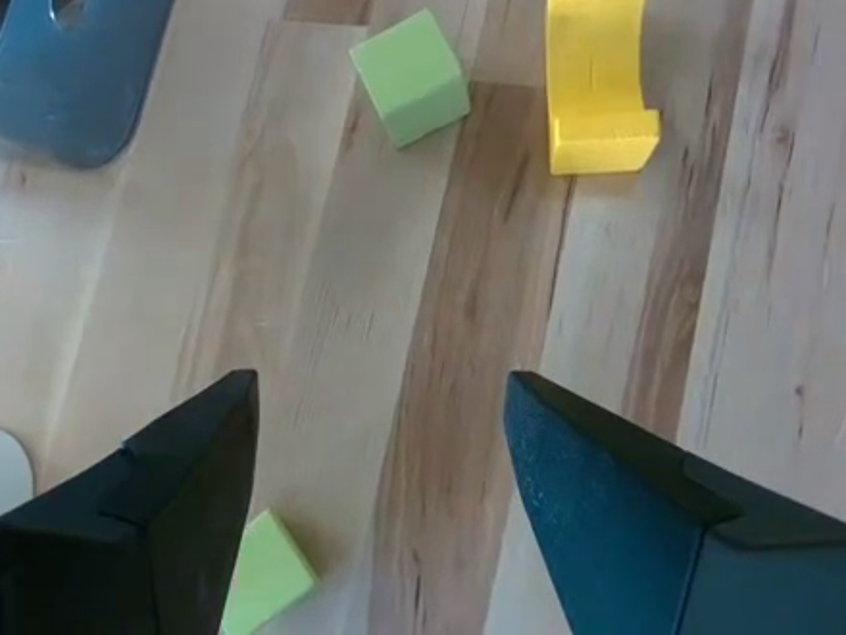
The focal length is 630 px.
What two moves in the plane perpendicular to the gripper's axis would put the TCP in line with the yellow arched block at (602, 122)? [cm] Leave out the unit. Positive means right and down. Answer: [7.1, -4.0]
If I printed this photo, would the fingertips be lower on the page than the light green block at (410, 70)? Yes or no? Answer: yes
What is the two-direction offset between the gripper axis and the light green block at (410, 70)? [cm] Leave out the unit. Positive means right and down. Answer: [1.5, -5.5]
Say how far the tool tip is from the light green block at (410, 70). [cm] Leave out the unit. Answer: 13.7
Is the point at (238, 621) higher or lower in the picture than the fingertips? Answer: lower
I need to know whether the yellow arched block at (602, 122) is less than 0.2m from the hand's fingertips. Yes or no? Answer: yes
